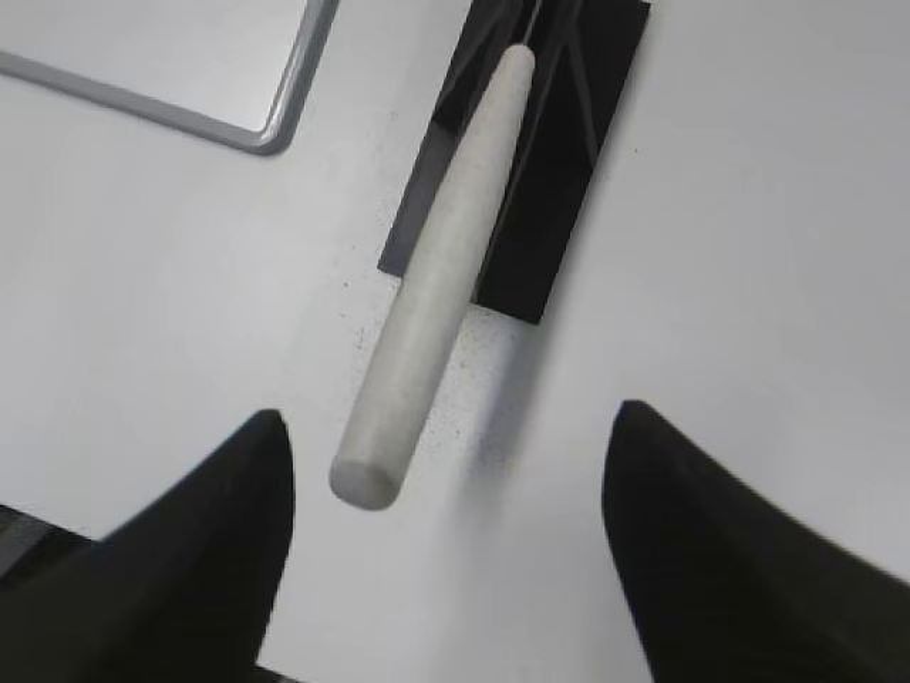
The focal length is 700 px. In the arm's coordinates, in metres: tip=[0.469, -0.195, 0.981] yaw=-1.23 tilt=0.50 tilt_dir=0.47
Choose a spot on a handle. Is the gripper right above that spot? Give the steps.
Handle: at (421, 327)
Spot straight below the gripper: (474, 400)
Error right in the picture ≈ -0.009 m
Error up in the picture ≈ 0.025 m
Picture right, in the arm's axes = (cos(yaw), sin(yaw)) = (cos(-1.23), sin(-1.23)) = (0.334, -0.942)
Picture up, in the arm's axes = (-sin(yaw), cos(yaw)) = (0.942, 0.334)
Move = error right × picture right + error up × picture up = -0.009 × (0.334, -0.942) + 0.025 × (0.942, 0.334) = (0.021, 0.017) m
Goal = tip + move = (0.469, -0.195) + (0.021, 0.017) = (0.490, -0.178) m
Length of the move = √(0.021² + 0.017²) = 0.027 m
Lined up (within 0.02 m)? 0.027 ≥ 0.02, so no
